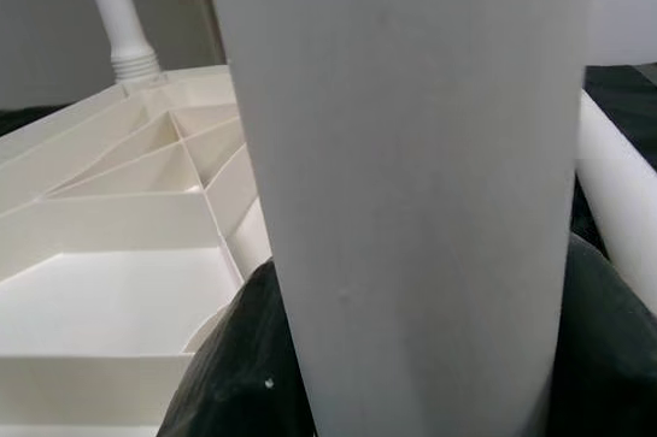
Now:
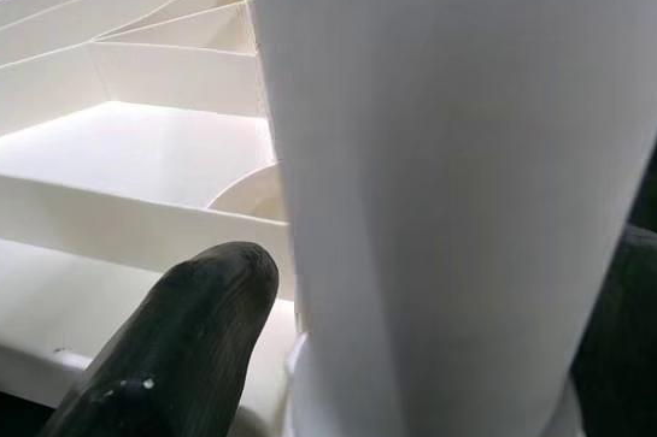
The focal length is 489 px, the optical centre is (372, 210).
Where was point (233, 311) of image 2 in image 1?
on the gripper
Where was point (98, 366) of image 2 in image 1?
on the gripper
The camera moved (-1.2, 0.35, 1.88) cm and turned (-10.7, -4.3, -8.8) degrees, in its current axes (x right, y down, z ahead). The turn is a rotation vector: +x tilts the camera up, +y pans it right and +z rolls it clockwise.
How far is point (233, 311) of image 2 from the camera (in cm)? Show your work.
Same point in image 1: it moves with the camera, so can't triangulate
Depth by eye ~ 7.3 cm
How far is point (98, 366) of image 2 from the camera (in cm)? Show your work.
Same point in image 1: it moves with the camera, so can't triangulate
Depth by eye ~ 6.1 cm
